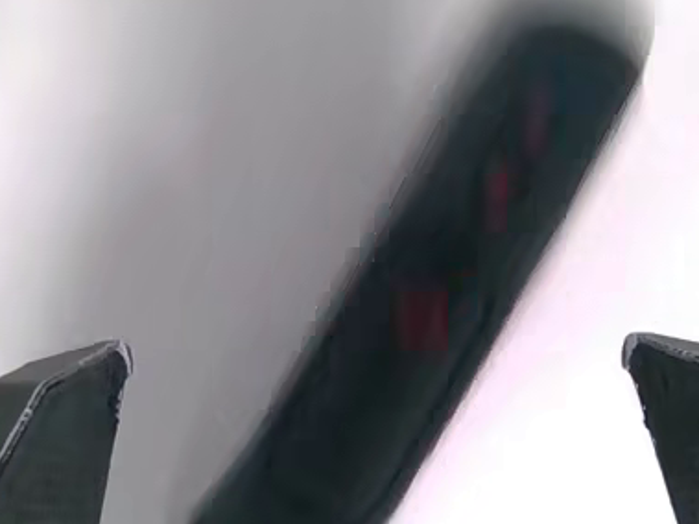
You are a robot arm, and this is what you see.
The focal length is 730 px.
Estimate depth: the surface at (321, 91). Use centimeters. Close to 17.7 centimeters.
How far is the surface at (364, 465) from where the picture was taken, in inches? It's 5.9 inches away.
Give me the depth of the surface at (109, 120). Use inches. 7.2 inches from the camera.
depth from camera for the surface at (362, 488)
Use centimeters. The depth is 14.9 centimeters.
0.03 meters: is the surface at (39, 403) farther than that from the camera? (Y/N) Y
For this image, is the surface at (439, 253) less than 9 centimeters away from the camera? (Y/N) N
